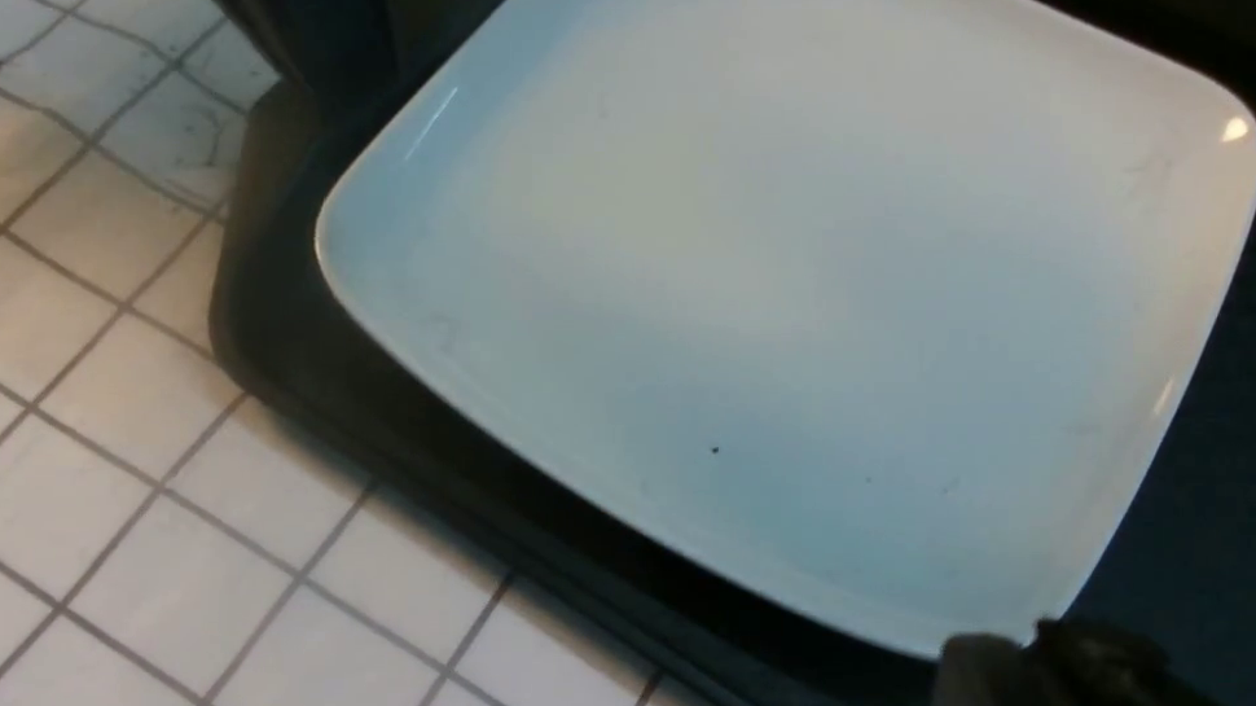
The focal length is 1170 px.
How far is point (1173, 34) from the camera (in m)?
0.428
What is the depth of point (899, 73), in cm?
41.0
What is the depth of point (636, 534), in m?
0.330
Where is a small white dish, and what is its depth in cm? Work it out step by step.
Location: (784, 228)
Opposite edges: (431, 80), (1168, 422)
Apparent size = √((1168 - 431)² + (422 - 80)²) = 812 px
Real size ≈ 25.0 cm
Distance from the camera = focal length × real size / apparent size = 1170 × 25.0 / 812 = 36.0 cm
